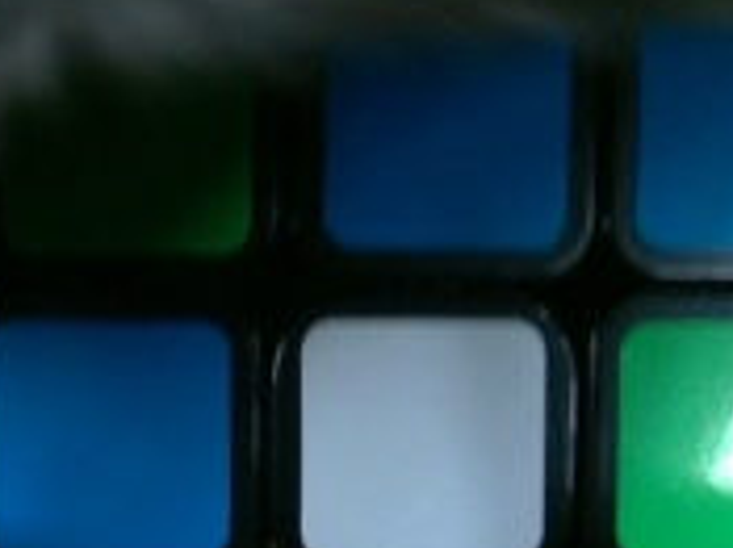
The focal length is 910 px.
the puzzle cube @ (425,437) depth estimate (centimetres) = 7
range to point (94,140) (centimetres) = 7
point (261,257) camera distance (centimetres) = 7
point (106,119) depth value (centimetres) = 7
point (85,537) camera range (centimetres) = 7
distance from camera to point (395,161) (centimetres) = 7
distance camera to point (630,399) (centimetres) = 7
